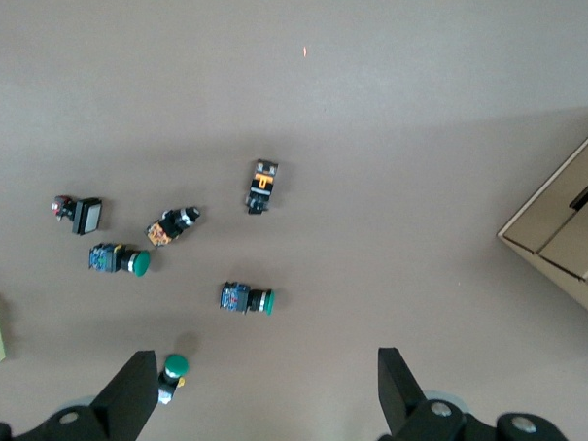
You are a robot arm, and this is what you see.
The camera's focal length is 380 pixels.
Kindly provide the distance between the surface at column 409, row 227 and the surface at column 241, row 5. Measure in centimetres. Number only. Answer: 38.2
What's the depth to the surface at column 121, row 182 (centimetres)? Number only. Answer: 53.9
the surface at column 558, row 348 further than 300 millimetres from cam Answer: yep
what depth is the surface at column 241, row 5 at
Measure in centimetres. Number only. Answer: 47.9
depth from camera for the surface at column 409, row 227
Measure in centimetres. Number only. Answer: 55.7
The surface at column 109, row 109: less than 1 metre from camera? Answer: yep
